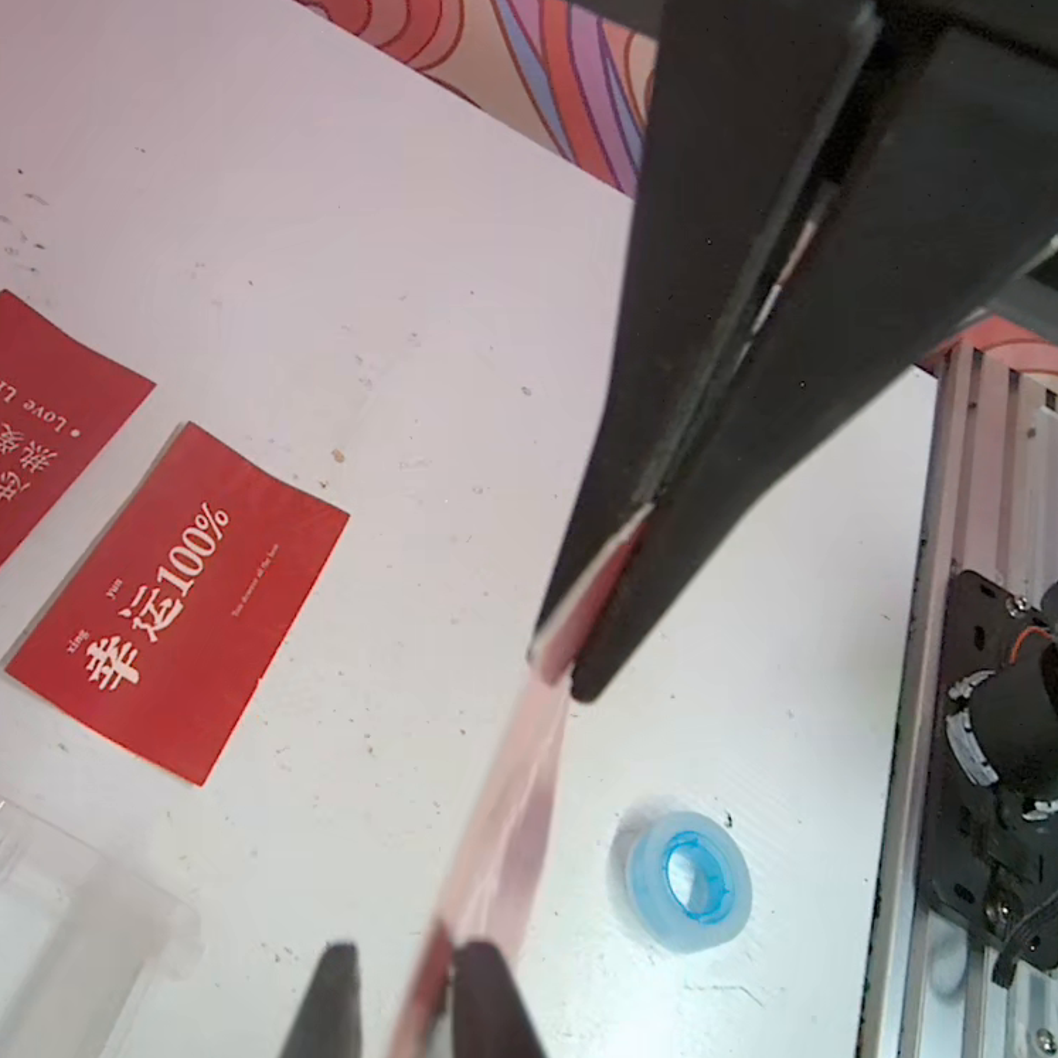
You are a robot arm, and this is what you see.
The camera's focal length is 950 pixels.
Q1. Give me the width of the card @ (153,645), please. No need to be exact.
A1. around 0.09 metres

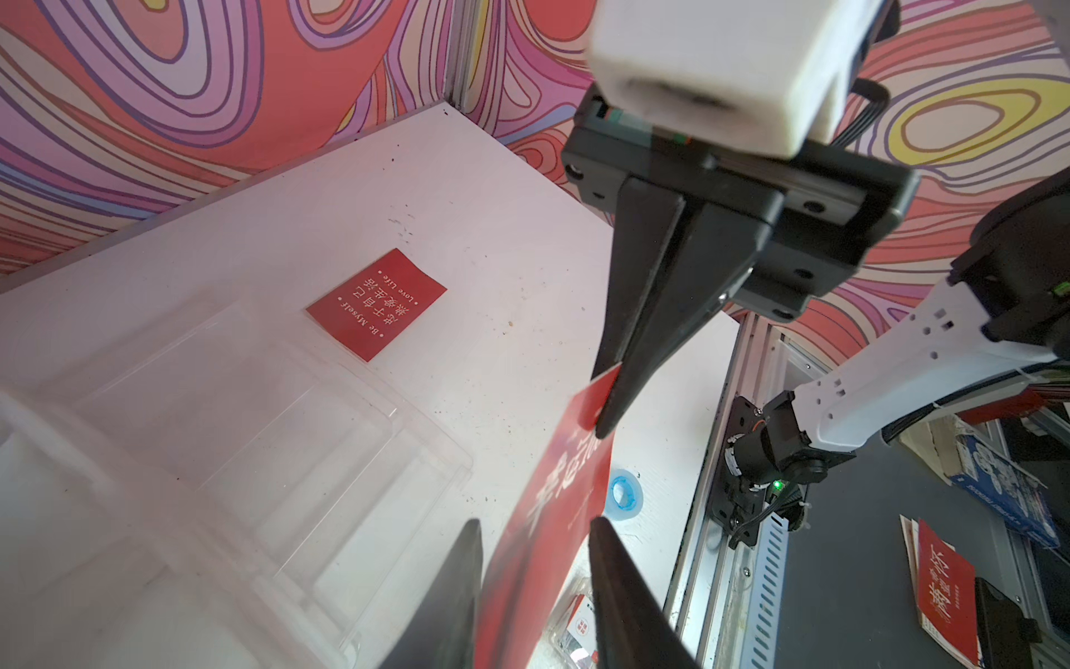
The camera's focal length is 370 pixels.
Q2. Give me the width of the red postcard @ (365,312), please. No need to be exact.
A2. around 0.10 metres

